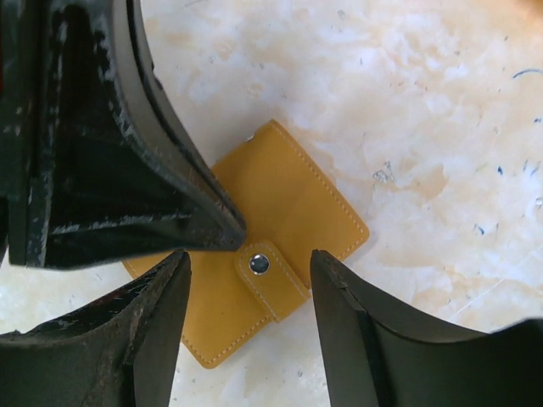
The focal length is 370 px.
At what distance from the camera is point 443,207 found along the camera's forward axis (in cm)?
19.5

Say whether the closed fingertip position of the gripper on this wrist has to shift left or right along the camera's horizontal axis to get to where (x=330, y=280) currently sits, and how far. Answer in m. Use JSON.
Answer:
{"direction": "right", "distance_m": 0.026}

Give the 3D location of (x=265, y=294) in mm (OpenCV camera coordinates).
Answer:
(-3, 43, 172)

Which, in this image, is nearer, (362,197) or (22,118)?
(22,118)

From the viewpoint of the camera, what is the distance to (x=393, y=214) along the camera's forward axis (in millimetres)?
195

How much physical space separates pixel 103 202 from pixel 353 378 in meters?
0.092

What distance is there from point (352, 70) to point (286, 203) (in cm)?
8.6

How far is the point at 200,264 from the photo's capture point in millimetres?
179

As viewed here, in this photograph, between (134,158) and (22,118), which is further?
(134,158)

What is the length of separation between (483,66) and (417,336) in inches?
7.70

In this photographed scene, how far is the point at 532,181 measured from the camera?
0.646ft

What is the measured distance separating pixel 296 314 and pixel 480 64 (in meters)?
0.170

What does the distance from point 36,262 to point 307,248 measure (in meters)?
0.114

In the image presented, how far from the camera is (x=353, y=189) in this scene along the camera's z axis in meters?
0.197

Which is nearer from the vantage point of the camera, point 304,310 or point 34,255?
point 34,255

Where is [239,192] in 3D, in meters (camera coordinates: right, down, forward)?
(-0.016, -0.006, 0.185)

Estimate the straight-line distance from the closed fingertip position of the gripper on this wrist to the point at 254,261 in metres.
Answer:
0.026

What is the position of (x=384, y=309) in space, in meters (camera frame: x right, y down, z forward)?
(0.026, 0.025, 0.086)

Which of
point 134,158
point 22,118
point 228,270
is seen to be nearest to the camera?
point 22,118

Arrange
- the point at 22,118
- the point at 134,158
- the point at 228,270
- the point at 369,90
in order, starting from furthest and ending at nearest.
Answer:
the point at 369,90
the point at 228,270
the point at 134,158
the point at 22,118

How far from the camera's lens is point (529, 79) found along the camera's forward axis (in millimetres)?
205

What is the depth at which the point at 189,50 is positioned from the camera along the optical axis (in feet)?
0.680

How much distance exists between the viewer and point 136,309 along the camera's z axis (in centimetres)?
8.6

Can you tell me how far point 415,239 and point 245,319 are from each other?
0.317ft

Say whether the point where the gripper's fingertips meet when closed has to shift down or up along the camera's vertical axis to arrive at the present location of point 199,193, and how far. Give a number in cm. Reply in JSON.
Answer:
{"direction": "up", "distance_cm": 2.5}

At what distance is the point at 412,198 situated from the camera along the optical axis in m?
0.196

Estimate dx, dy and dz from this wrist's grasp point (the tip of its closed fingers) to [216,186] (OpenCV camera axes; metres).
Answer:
(-0.013, -0.028, -0.006)
